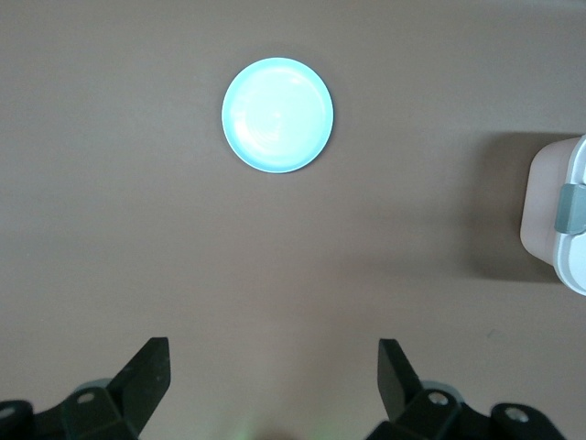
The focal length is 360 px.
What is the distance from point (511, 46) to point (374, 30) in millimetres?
221

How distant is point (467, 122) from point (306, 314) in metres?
0.438

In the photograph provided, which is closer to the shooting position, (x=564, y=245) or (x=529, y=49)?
(x=564, y=245)

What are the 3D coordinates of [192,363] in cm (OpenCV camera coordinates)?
(-20.2, 27.2, 69.0)

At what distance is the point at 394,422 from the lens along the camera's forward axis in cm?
9.0

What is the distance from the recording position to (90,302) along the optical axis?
26.77 inches

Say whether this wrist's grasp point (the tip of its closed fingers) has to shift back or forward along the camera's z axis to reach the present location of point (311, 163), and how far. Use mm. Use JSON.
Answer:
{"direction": "forward", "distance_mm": 452}

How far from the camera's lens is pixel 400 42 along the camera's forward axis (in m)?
0.577

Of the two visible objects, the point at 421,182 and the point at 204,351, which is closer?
the point at 421,182

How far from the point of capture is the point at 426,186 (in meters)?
0.612

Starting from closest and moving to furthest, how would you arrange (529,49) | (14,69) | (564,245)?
1. (564,245)
2. (529,49)
3. (14,69)

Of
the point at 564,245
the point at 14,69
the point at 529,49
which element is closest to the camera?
the point at 564,245

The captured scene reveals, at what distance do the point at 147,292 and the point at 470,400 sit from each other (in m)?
0.648

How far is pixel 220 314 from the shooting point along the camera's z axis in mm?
671

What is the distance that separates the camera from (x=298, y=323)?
66.5cm

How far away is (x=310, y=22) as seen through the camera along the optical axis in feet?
1.899

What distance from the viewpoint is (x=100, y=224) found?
0.653m

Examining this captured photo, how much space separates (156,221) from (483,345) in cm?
64.7

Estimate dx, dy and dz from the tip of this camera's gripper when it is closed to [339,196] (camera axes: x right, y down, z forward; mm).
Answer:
(86, -110, 459)

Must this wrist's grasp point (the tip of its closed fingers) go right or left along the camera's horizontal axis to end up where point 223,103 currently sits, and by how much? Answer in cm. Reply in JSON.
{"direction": "left", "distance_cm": 11.0}

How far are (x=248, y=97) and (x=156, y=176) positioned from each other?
21.6cm

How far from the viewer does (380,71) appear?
23.06 inches

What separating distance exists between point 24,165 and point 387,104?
65.8 cm

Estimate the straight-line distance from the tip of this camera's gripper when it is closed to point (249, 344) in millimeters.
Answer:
546

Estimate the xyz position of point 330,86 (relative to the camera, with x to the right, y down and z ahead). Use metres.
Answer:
(0.059, -0.230, 0.594)

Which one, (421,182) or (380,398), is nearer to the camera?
(421,182)

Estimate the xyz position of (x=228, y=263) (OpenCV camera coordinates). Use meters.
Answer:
(-0.124, 0.073, 0.653)
